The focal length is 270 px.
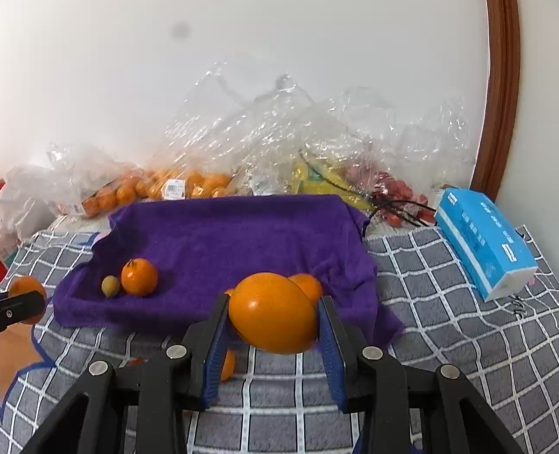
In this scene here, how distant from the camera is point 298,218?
376 millimetres

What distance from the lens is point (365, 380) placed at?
0.07 metres

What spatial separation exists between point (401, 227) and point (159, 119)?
0.48 metres

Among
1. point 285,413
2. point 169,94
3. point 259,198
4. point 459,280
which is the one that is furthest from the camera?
point 169,94

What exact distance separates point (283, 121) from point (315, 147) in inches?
2.76

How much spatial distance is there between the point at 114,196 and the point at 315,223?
38.5 centimetres

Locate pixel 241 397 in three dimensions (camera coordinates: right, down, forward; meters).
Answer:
(-0.031, 0.139, 0.183)

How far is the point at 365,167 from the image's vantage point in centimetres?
37.6

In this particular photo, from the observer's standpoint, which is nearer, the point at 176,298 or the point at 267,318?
the point at 267,318

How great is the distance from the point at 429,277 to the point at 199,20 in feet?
1.78

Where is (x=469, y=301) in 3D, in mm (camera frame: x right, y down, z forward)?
(214, 81, 234)

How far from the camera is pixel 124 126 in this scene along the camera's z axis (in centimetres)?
45.9

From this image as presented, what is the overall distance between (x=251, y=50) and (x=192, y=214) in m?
0.30

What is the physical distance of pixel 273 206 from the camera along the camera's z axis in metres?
0.38

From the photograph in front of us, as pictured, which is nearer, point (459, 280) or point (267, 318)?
point (267, 318)

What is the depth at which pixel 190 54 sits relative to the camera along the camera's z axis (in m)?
0.39

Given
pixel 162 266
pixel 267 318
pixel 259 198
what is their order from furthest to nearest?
pixel 259 198 → pixel 162 266 → pixel 267 318

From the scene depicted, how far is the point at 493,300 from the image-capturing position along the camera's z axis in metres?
0.24

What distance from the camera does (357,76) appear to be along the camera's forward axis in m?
0.41

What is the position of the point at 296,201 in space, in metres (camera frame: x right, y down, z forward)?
(0.024, -0.036, 0.377)

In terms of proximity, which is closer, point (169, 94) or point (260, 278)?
point (260, 278)

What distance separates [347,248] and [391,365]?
0.764 ft

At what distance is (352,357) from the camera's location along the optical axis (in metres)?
0.07
